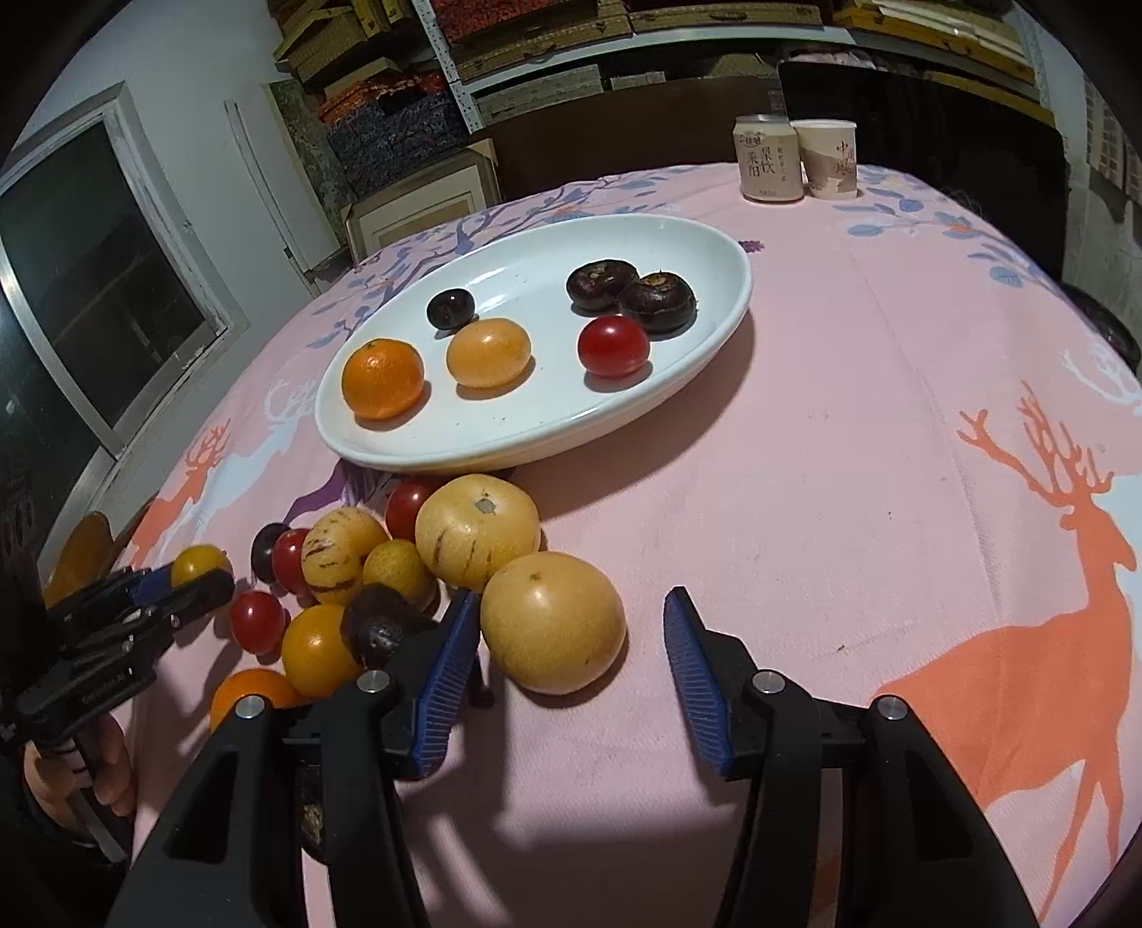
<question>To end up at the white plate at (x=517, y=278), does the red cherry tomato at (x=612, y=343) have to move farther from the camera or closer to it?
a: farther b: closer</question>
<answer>a: farther</answer>
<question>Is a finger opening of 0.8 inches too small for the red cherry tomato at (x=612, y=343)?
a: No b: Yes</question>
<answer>b: Yes</answer>
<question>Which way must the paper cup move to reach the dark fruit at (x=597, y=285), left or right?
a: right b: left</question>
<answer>b: left</answer>
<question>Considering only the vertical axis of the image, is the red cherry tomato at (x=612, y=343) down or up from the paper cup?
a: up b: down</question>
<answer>b: down</answer>
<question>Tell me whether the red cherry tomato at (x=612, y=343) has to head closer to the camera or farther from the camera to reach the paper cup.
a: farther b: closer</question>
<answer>a: farther</answer>
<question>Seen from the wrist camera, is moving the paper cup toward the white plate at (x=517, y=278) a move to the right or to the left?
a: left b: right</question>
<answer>a: left</answer>
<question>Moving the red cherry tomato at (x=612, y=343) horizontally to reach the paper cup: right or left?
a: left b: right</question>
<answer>b: right</answer>
